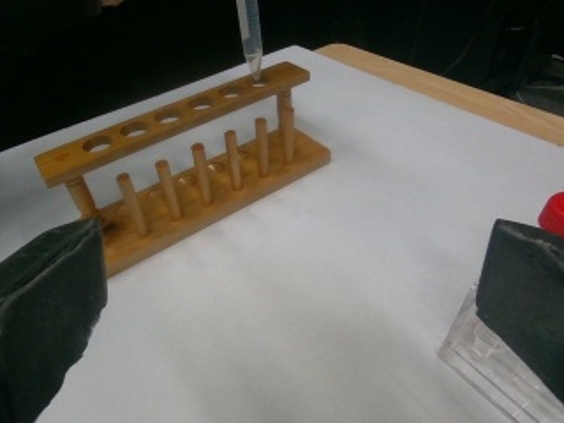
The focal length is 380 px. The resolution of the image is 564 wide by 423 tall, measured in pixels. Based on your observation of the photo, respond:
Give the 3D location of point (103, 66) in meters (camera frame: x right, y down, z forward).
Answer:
(-0.504, -0.410, 1.037)

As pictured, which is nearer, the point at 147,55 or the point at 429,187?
the point at 429,187

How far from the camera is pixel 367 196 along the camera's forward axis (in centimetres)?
35.3

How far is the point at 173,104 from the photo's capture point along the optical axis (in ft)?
1.036

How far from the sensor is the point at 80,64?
1.000 m

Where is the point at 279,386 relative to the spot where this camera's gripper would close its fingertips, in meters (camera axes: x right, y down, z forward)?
(-0.002, 0.098, 0.116)

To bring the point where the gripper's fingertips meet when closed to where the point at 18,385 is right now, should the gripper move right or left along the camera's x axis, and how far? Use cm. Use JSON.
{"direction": "left", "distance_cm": 4.0}

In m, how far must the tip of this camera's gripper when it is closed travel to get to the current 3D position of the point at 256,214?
0.228

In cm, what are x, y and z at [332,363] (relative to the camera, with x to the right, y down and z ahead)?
(3.1, 9.4, 24.0)

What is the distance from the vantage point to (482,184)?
1.182 ft

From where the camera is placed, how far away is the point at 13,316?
0.054 m

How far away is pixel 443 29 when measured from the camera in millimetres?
1379

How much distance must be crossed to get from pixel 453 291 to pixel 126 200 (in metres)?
0.243

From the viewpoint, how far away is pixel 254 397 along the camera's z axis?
0.225m

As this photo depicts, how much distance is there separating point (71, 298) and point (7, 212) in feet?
1.180

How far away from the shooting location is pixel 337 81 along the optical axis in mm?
524

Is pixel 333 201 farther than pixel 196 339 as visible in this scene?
Yes

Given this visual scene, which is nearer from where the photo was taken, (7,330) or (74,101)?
(7,330)

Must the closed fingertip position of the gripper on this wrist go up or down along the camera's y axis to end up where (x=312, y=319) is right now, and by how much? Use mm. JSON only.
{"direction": "down", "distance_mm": 67}

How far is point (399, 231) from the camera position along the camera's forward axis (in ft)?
1.051

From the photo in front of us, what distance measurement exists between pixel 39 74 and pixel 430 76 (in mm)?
957

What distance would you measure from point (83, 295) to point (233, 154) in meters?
0.247

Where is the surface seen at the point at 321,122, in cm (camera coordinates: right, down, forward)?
(4.5, -10.3, 45.0)

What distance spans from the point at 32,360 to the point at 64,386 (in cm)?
21.1

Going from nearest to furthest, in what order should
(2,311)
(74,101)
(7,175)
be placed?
(2,311)
(7,175)
(74,101)

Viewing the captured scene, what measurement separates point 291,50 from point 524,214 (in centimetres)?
42.9

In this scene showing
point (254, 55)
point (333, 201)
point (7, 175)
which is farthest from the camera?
point (7, 175)
